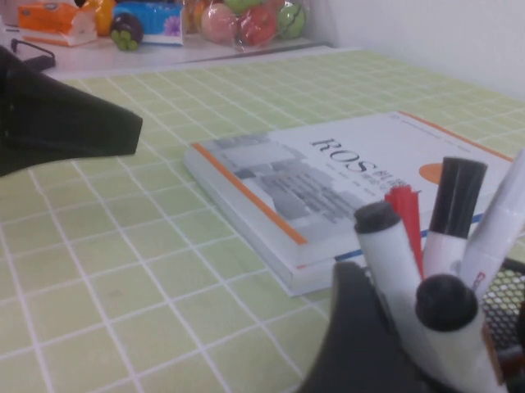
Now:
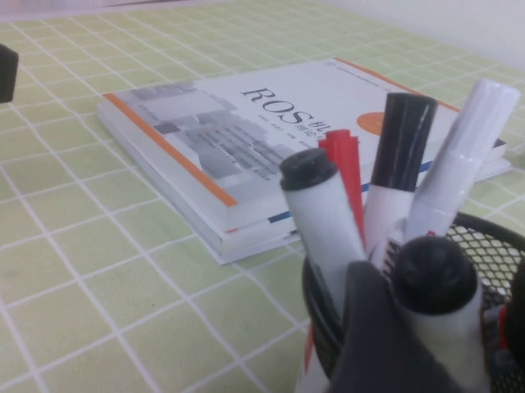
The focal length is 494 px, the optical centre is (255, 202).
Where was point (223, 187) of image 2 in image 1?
[294, 228]
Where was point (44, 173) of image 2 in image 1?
[139, 209]
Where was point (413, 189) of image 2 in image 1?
[466, 236]
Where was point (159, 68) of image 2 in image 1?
[235, 118]
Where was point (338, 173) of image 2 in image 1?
[401, 221]
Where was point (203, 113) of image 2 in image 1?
[276, 161]
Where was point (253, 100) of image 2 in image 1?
[321, 150]
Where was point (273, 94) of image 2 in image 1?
[339, 145]
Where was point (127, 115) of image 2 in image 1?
[211, 162]
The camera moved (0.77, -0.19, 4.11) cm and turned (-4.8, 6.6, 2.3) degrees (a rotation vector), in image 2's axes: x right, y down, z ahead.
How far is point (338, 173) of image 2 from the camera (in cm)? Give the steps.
Same point in image 1: (401, 221)
Lens distortion: small
Corrected for the turn = (401, 221) rotated by (4.8, -6.6, -2.3) degrees = (341, 175)
Shift in x = 341 − 338 = 3 px, too small to triangulate
Depth ≈ 12.4 cm
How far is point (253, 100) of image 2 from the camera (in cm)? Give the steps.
Same point in image 1: (321, 150)
Lens distortion: small
Corrected for the turn = (321, 150) rotated by (4.8, -6.6, -2.3) degrees = (261, 107)
Shift in x = 261 − 253 = 8 px, too small to triangulate
Depth ≈ 42.7 cm
